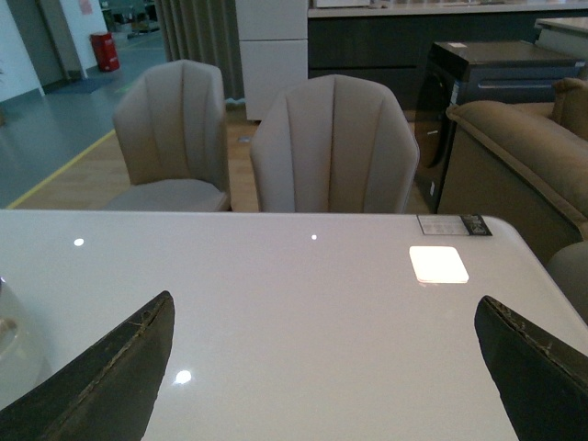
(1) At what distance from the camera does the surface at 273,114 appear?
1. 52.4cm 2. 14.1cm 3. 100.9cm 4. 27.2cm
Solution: 3
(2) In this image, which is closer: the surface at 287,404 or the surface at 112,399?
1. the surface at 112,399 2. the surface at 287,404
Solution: 1
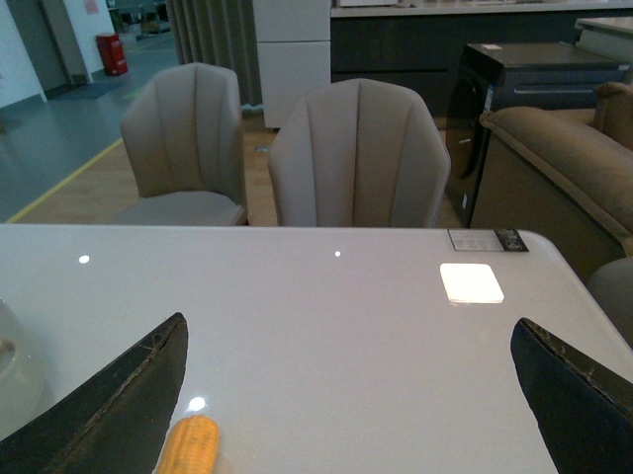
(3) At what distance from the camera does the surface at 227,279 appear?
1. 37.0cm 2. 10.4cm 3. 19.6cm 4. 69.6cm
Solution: 4
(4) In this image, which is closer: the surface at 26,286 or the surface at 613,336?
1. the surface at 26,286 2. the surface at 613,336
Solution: 2
